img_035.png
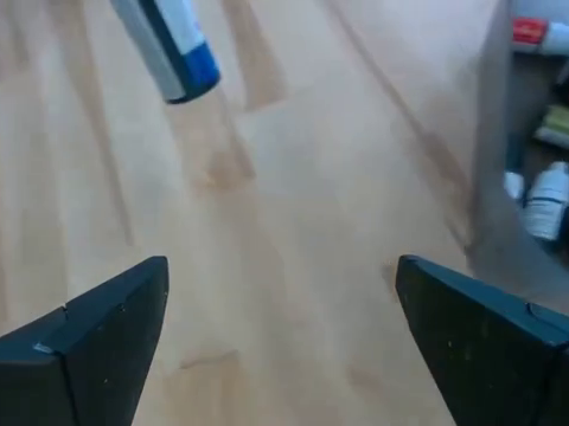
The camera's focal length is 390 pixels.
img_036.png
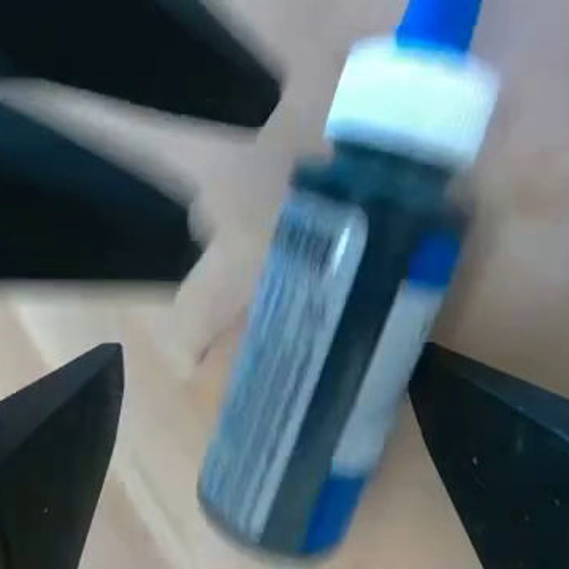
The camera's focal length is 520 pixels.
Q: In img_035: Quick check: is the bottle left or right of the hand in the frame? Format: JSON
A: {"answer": "left"}
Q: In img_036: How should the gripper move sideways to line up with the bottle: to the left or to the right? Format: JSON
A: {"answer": "right"}
